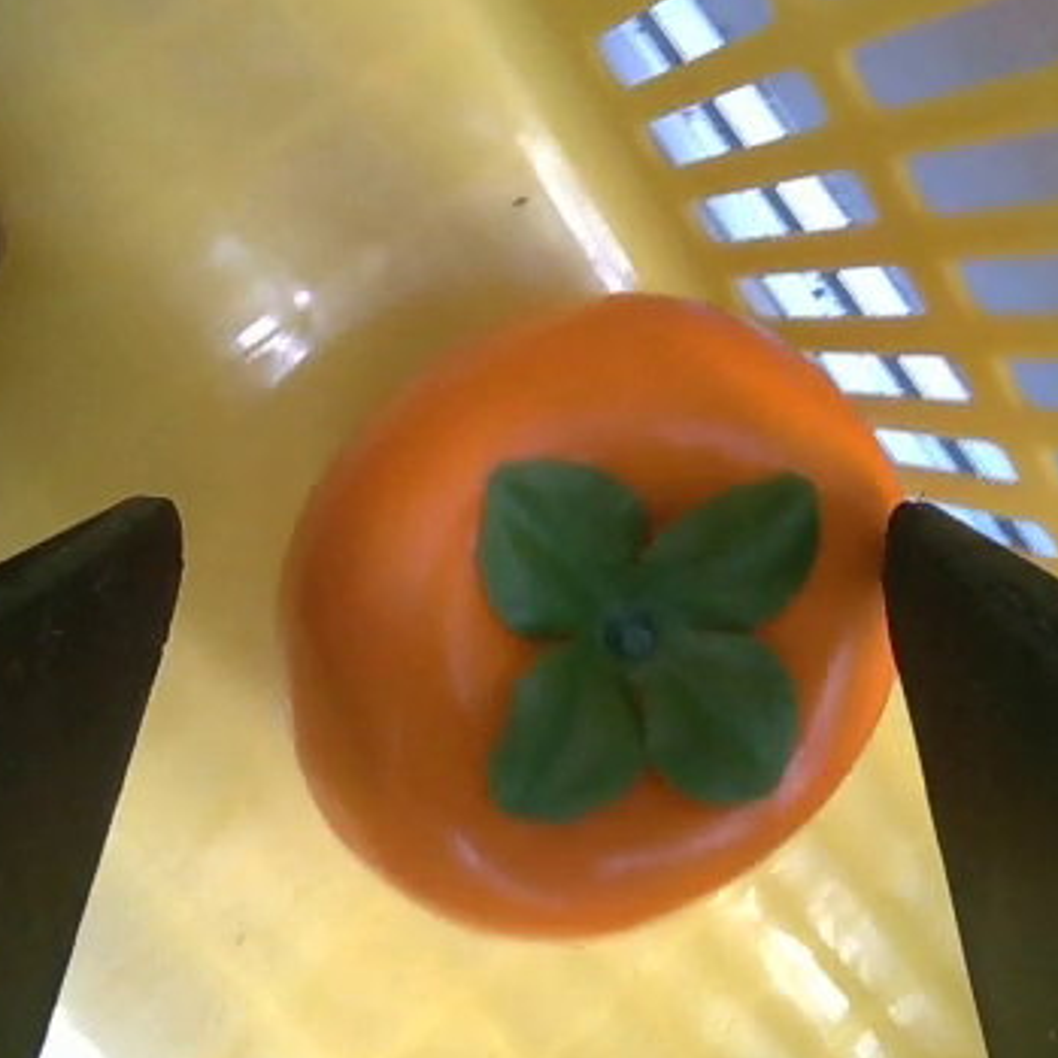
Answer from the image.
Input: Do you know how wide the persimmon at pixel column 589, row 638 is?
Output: 8.1 cm
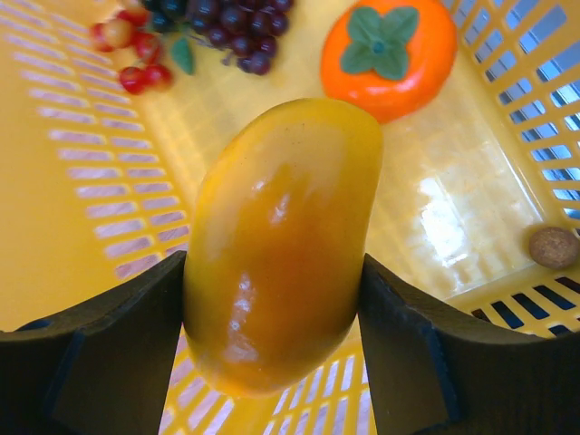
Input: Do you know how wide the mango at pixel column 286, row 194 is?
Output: 5.9 cm
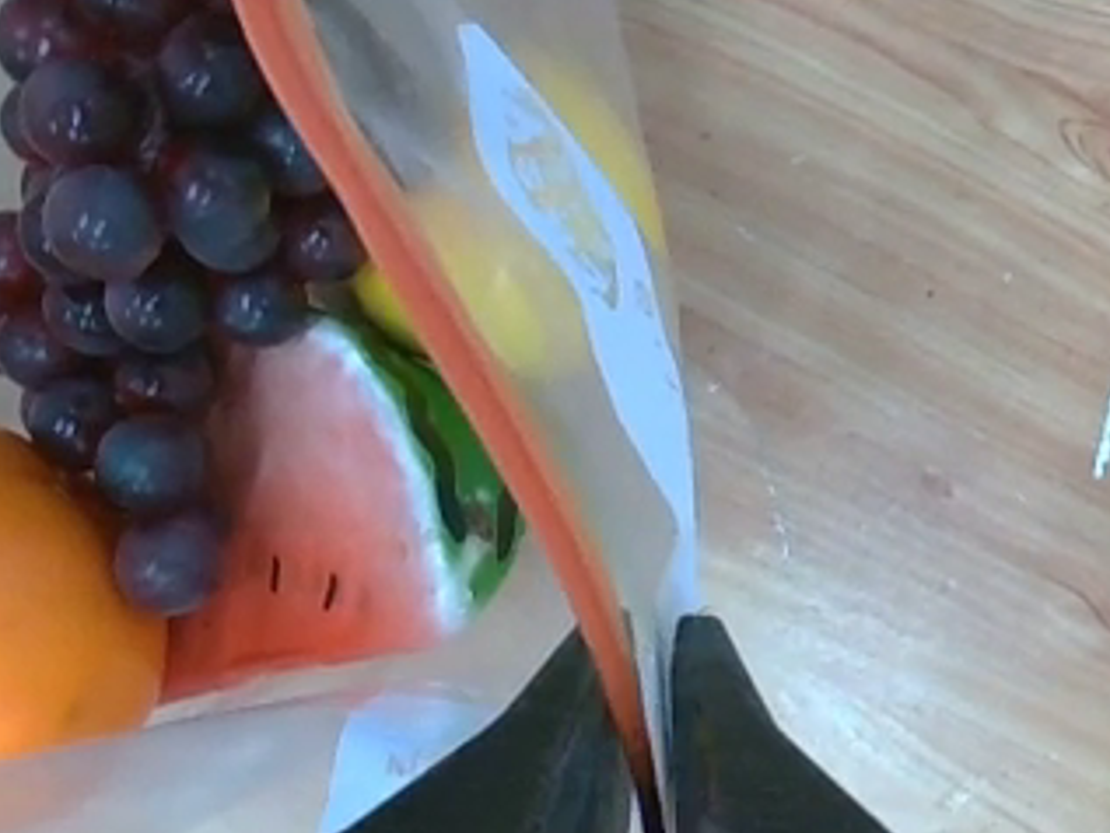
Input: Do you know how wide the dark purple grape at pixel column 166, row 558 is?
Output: 1.9 cm
